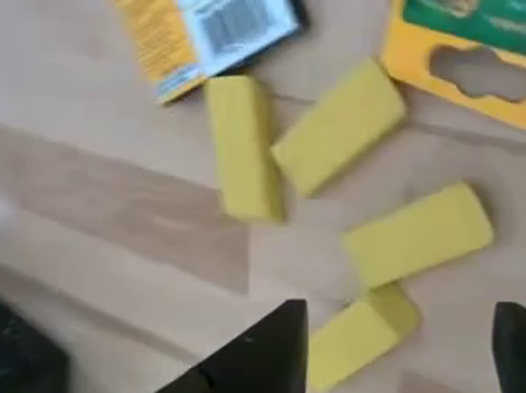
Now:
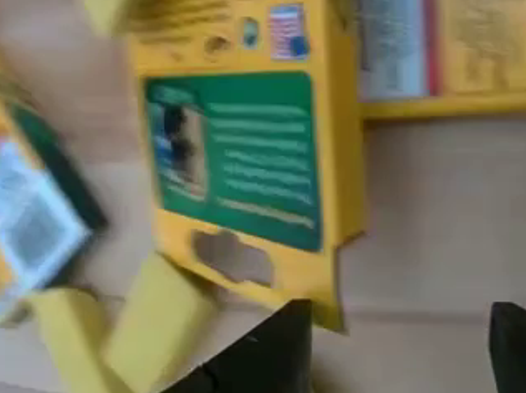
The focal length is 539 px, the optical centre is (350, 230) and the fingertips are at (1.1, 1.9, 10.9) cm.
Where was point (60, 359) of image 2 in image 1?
[222, 144]
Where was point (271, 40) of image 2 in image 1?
out of view
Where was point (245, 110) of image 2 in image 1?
out of view
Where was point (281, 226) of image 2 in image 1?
out of view
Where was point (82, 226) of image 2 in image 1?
[293, 21]
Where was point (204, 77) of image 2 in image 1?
out of view
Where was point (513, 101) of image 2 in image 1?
out of view
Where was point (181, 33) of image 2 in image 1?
out of view
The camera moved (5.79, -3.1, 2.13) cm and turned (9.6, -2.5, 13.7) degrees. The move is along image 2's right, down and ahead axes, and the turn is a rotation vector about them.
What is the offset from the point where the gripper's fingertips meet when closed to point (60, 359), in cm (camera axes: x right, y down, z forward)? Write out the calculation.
In image 1: (222, 144)
Lens distortion: small
Corrected for the turn = (222, 144) rotated by (-9.6, 2.5, -13.7) degrees = (242, 264)
Parallax in x = 242 - 60 = 182 px
Pixels from centre = 242 - 350 = -108 px
Depth = (focal length · move right - pixels from centre · move ahead) / parallax = (539 · 5.79 - (-108) · 2.13) / 182 = (3120.81 - (-230.04)) / 182 = 3350.85 / 182 = 18.4 cm
Right of the camera = (x - centre x) · depth / focal length = (60 - 350) · 18.4 / 539 = -9.9 cm
Down from the camera = (y - centre y) · depth / focal length = (359 - 230) · 18.4 / 539 = 4.4 cm
From the fingertips = (right, down, depth) - fingertips = (-9.9, 4.4, 18.4) - (1.1, 1.9, 10.9) = (-11.0, 2.5, 7.5) cm
Between the fingers? no
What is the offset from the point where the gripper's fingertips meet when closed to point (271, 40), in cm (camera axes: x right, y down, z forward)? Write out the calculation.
In image 1: out of view, so can't triangulate
Depth by eye ≈ 9.9 cm
Right of the camera = (x - centre x) · depth / focal length = (271 - 350) · 9.9 / 539 = -1.5 cm
Down from the camera = (y - centre y) · depth / focal length = (40 - 230) · 9.9 / 539 = -3.5 cm
From the fingertips = (right, down, depth) - fingertips = (-1.5, -3.5, 9.9) - (1.1, 1.9, 10.9) = (-2.6, -5.4, -1.0) cm
Between the fingers? no
